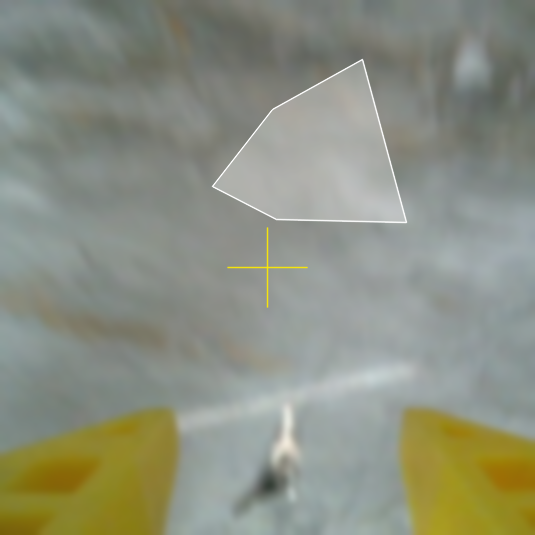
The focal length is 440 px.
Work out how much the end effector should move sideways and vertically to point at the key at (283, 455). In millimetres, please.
1 to the left and 96 down
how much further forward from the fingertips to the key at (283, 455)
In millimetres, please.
78
